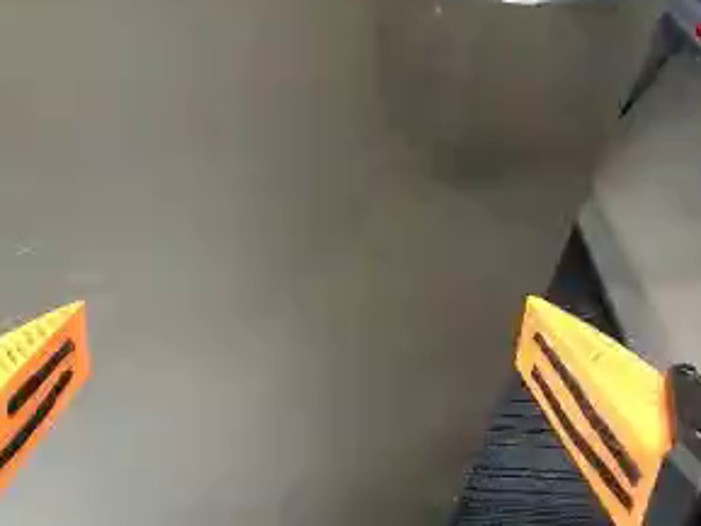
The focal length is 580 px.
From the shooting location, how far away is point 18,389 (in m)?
0.14

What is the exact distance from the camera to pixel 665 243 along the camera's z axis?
3.943ft

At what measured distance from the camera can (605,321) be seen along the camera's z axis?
51.42 inches

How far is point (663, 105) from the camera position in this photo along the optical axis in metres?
1.21

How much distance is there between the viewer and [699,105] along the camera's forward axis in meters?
1.11

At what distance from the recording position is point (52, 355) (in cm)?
16.0

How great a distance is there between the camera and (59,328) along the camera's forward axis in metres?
0.16

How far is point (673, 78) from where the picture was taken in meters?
1.18

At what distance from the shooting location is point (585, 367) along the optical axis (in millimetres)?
154
